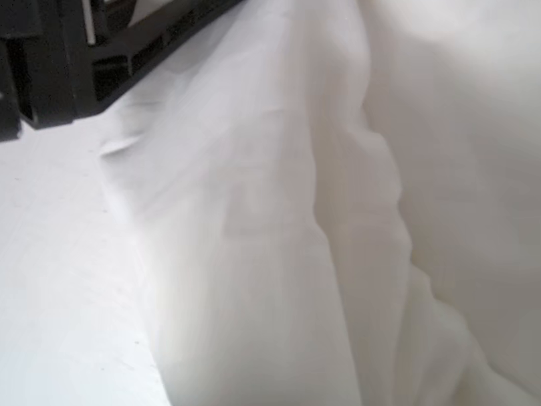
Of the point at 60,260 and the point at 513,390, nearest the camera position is the point at 513,390.
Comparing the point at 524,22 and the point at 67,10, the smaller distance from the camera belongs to the point at 67,10.
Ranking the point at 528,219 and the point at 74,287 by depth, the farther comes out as the point at 74,287.
